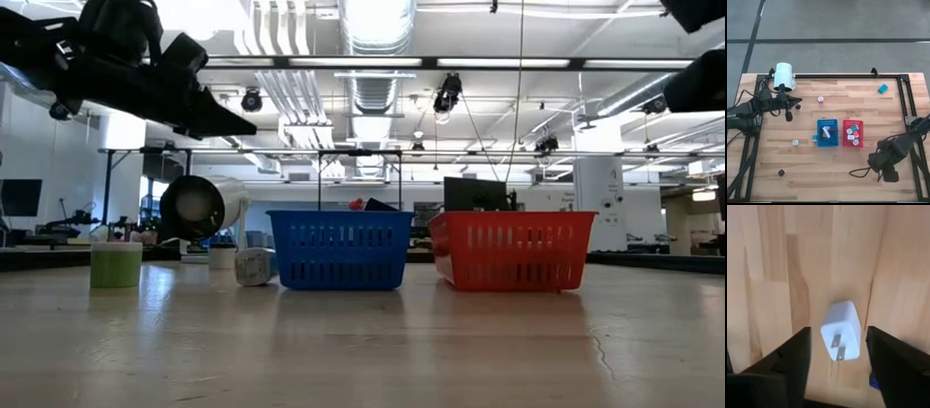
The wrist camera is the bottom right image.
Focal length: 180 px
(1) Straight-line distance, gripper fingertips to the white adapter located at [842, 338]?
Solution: ~5.1 centimeters
